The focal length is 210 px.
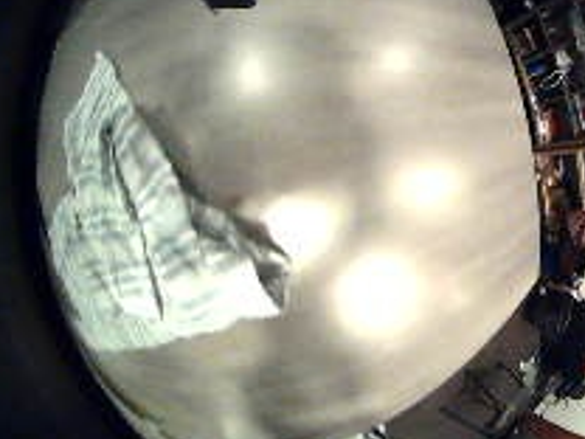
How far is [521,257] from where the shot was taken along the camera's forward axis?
23.2cm

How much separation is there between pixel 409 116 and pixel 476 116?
0.124 metres

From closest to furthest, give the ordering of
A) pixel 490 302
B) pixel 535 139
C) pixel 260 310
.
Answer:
pixel 260 310 < pixel 490 302 < pixel 535 139

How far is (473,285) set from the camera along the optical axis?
243 mm

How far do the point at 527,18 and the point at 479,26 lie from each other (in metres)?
1.693

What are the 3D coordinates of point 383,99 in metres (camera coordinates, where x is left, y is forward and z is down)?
(-0.095, 0.208, -0.140)

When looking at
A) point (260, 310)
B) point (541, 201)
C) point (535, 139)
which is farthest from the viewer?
point (541, 201)

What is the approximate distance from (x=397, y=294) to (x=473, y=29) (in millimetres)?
456

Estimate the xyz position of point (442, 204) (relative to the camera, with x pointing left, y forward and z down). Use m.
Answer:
(-0.186, 0.224, -0.013)

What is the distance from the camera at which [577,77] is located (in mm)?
266

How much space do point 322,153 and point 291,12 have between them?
182 mm

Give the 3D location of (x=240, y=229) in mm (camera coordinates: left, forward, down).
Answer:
(54, 240, 11)

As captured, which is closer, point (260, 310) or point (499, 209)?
point (260, 310)

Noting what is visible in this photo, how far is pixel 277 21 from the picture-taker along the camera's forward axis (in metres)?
0.202

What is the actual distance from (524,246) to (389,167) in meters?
0.321

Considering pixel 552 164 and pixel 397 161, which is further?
pixel 552 164

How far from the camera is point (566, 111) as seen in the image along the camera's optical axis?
1.561ft

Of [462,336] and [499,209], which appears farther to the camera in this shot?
[462,336]

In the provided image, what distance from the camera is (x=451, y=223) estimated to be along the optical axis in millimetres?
228

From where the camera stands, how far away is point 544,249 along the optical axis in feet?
3.016

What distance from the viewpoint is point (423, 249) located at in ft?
0.772

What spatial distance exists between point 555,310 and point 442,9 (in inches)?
89.27

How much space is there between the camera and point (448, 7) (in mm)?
167
